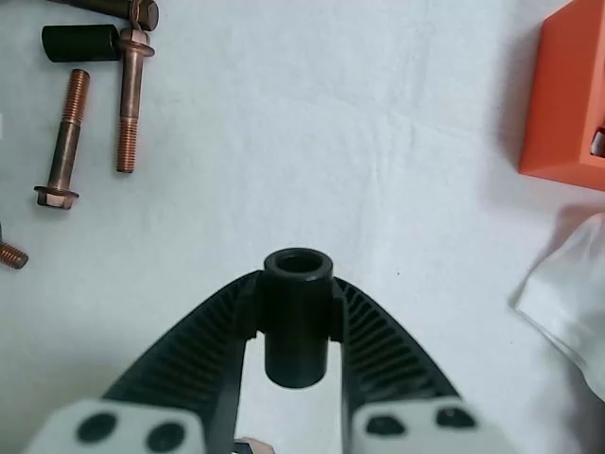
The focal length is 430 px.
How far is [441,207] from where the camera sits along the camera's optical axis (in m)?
0.264

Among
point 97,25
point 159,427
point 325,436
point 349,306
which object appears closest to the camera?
point 159,427

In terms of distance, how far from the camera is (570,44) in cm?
24.4

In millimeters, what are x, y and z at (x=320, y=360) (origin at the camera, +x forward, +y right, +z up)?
(130, 3, -41)

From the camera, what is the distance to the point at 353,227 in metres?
0.255

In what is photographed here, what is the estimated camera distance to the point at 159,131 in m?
0.239

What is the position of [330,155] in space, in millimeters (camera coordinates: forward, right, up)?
(253, 11, 43)

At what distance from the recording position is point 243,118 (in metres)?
0.246

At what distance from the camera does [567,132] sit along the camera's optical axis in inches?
9.31

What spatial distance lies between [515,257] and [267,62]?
19.4cm

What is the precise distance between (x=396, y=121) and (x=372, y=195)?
47 mm

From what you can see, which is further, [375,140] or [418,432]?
[375,140]

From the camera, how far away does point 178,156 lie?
0.241 meters

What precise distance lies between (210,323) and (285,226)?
0.145 metres

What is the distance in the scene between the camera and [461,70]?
26.5cm

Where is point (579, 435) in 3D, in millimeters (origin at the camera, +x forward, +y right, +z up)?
(277, 175, -136)

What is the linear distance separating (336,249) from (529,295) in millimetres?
129

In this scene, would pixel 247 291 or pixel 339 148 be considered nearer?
pixel 247 291

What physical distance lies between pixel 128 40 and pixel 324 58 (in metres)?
0.107

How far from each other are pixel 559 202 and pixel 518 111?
65 mm

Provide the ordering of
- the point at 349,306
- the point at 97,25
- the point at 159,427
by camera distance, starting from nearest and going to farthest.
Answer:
1. the point at 159,427
2. the point at 349,306
3. the point at 97,25

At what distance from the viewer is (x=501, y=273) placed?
270mm

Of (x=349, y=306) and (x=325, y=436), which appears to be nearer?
(x=349, y=306)
